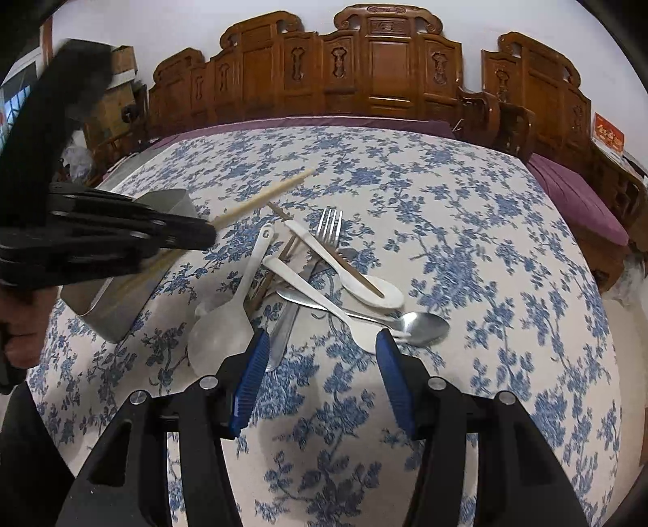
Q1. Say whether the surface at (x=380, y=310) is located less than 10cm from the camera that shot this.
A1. no

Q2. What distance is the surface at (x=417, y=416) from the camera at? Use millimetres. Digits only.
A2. 65

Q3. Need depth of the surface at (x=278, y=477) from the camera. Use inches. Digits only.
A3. 4.8

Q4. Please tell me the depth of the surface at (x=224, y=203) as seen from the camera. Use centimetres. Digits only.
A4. 34.0

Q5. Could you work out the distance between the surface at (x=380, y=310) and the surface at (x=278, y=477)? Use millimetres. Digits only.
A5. 152

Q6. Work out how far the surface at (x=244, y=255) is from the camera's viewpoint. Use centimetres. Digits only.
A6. 26.2

